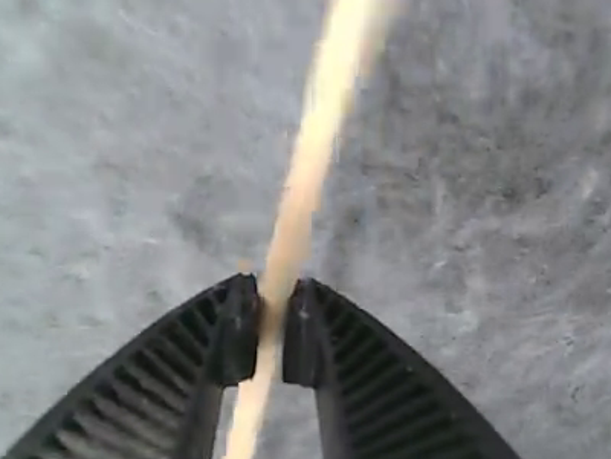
lens-to-single wooden chopstick at (x=344, y=49) distance: 14 cm
the spot at (x=93, y=447)/the spot at (x=582, y=205) closer to camera: the spot at (x=93, y=447)
viewer distance to the spot at (x=292, y=244): 15 cm
